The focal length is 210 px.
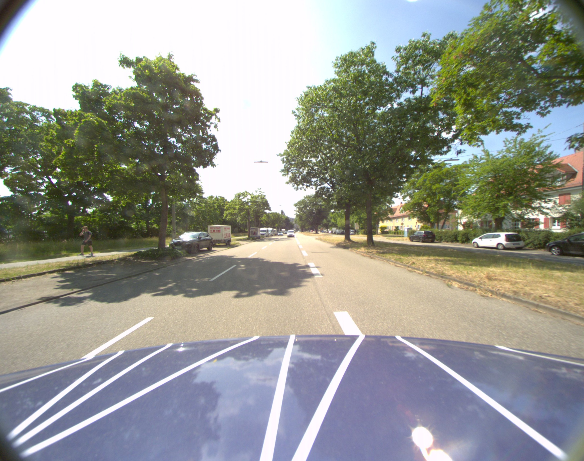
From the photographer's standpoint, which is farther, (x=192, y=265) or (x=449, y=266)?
(x=192, y=265)

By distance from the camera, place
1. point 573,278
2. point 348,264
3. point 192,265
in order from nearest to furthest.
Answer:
point 573,278, point 348,264, point 192,265

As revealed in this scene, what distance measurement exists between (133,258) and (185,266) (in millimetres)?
3623

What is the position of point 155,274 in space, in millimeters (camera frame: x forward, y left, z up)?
(8881, 5954, -1788)

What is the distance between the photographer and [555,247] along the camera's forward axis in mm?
13655

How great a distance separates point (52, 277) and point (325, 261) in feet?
37.3

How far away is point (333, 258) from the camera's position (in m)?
12.2

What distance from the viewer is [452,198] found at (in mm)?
27588

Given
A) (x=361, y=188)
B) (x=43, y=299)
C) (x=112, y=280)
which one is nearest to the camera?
(x=43, y=299)

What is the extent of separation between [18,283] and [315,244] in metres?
21.0

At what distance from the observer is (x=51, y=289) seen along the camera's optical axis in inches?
250

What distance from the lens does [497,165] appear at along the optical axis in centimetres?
1911

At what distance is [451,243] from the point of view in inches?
1029

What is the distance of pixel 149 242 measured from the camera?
22.0m

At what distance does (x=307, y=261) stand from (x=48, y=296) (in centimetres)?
941

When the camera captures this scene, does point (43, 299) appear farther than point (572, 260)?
No

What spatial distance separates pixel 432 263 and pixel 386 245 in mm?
10662

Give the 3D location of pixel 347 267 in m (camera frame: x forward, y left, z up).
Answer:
(9.11, -2.39, -1.53)

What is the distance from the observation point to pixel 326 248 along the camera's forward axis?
18107 mm

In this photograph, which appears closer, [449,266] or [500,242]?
[449,266]

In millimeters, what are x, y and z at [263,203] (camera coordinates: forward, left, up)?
(40550, 5964, 5726)

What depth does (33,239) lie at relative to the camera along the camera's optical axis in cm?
2051

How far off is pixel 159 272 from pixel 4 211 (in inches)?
958
